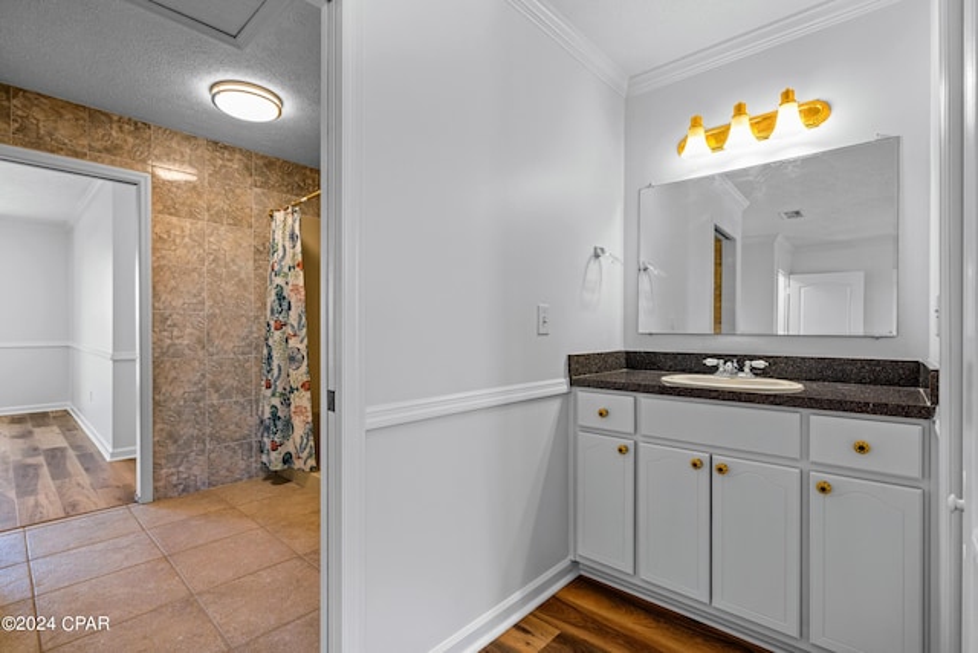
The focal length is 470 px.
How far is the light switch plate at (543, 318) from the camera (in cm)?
193.6
